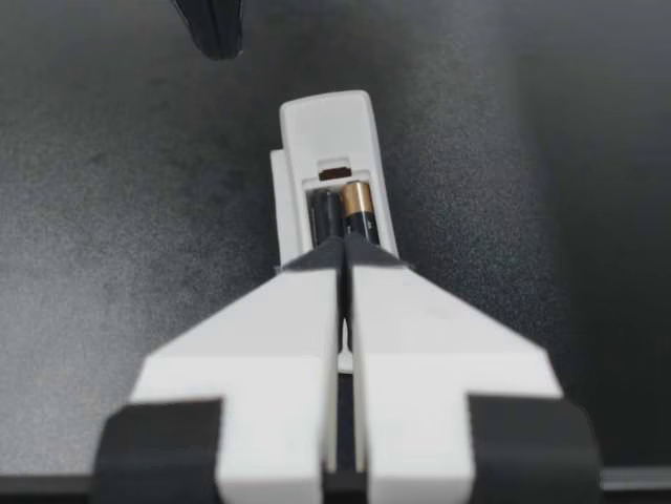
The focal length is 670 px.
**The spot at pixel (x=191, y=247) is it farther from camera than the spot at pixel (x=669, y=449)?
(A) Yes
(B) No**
(A)

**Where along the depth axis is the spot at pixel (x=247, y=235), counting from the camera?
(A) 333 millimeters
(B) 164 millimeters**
(A)

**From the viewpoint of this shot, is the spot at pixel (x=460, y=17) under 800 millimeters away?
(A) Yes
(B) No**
(A)

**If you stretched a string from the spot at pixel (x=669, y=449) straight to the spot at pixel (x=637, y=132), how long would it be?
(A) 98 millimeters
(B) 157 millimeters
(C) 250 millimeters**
(B)

